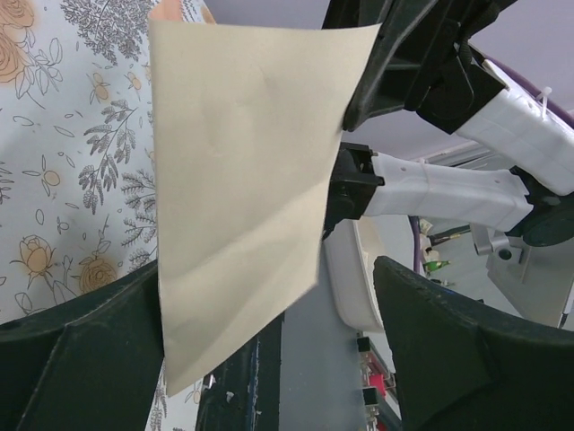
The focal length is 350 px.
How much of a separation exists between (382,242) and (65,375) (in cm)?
97.6

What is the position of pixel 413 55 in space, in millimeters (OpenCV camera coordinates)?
(73, -89, 190)

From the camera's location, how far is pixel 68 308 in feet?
0.280

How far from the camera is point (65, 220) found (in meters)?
0.199

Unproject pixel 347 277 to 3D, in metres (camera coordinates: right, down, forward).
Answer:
(0.127, 0.111, 0.663)

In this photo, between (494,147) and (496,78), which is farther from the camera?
(494,147)

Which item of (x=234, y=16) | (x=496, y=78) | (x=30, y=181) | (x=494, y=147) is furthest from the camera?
(x=234, y=16)

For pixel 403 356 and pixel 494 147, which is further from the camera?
pixel 494 147

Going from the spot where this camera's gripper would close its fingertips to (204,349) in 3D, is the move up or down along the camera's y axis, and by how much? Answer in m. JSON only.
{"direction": "down", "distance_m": 0.028}

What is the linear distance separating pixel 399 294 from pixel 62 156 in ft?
0.667

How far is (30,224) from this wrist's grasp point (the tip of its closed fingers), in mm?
132

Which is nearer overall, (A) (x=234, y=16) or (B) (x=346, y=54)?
(B) (x=346, y=54)

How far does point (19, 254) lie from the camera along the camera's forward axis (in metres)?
0.170

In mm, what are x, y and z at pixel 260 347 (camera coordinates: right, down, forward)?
(-20, 133, 364)

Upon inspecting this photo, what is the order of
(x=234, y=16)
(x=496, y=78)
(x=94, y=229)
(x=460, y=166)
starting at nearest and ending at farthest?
(x=94, y=229) < (x=496, y=78) < (x=234, y=16) < (x=460, y=166)

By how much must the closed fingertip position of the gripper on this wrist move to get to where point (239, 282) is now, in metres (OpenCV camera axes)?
(-0.013, 0.004, -0.029)

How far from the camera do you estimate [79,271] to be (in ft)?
0.649

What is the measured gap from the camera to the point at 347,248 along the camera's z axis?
2.219 ft

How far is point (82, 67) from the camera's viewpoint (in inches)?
9.63

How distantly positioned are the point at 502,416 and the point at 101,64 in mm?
307

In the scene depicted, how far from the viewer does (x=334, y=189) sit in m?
0.376

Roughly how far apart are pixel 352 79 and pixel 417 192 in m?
0.288

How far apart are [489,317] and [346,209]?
0.307 m

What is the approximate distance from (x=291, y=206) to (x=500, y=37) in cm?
62.9

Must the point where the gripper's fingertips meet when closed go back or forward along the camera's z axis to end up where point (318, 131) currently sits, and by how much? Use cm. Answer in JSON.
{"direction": "back", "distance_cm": 2.7}

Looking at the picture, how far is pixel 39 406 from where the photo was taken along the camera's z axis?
65 millimetres

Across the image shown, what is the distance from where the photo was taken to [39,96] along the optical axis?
0.206 metres
